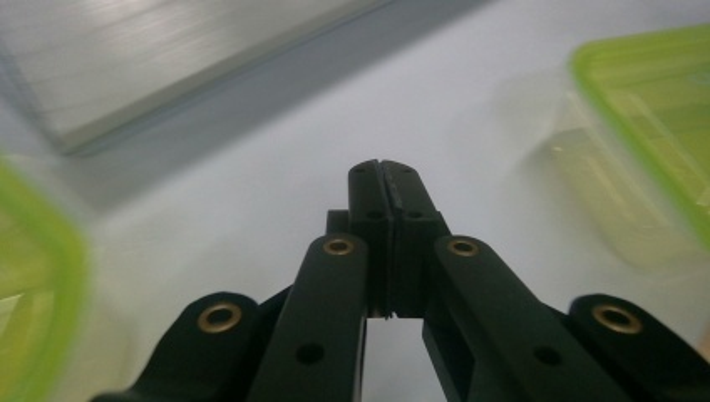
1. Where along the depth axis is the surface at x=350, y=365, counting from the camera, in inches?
2.0 in
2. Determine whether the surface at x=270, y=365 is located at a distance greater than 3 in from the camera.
No
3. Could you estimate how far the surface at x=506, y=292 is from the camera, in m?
0.065 m
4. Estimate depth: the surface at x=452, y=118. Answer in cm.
20.4 cm
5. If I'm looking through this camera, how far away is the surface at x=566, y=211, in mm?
178 mm
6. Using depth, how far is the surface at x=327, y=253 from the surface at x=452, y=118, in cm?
15.3 cm
